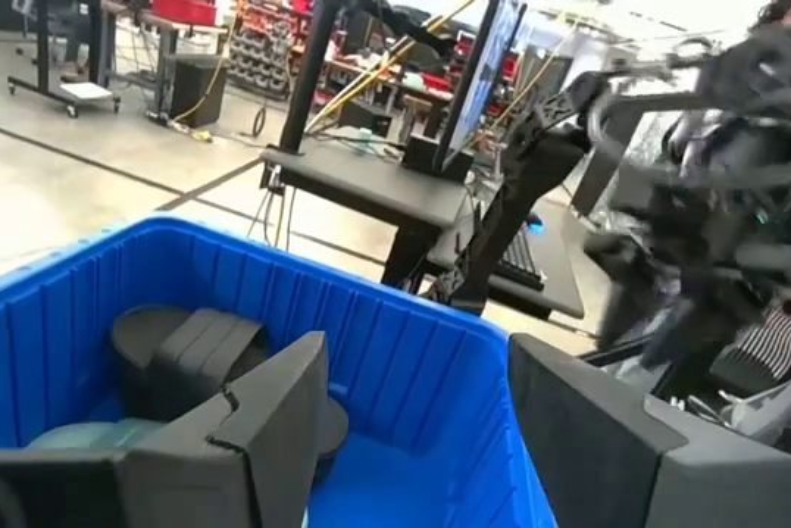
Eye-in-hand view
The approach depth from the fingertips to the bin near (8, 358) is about 22.0 cm.
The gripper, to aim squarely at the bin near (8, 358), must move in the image down.
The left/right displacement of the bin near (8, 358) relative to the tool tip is 29.5 cm to the left.
